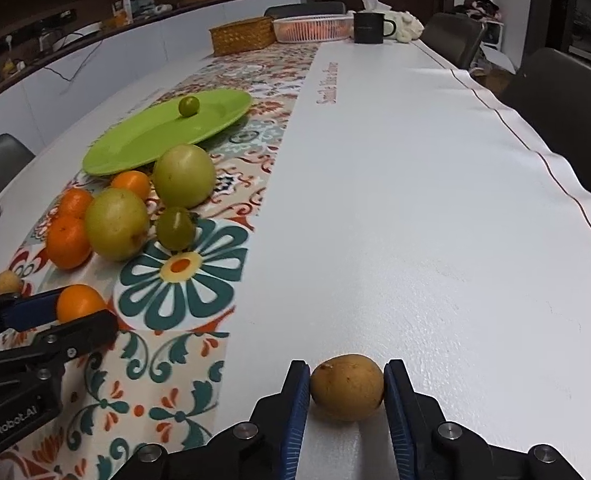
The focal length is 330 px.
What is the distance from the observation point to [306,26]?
0.802 meters

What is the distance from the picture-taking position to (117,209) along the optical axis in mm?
183

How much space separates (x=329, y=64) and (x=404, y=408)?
2.039ft

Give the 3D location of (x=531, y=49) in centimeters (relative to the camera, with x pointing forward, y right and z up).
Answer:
(119.7, 119.3, 110.9)

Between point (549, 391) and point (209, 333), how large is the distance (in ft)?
0.559

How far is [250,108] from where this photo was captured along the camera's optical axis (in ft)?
1.298

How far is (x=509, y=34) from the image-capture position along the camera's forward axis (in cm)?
135.4

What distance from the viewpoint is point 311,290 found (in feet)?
0.554

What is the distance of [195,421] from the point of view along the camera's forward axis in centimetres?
12.3

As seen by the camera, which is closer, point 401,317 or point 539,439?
point 539,439

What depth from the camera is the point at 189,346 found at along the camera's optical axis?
152 mm

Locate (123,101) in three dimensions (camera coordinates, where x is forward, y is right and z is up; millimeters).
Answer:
(648, -417, 337)

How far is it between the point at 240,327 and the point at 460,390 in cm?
10.9

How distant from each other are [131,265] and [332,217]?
0.459 feet

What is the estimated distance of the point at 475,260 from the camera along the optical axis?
170 millimetres

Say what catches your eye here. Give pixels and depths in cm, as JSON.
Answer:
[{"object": "small brown longan-like fruit", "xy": [347, 387], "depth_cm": 9.9}]

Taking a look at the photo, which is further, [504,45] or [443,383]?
[504,45]

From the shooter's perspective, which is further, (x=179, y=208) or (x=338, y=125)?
(x=338, y=125)
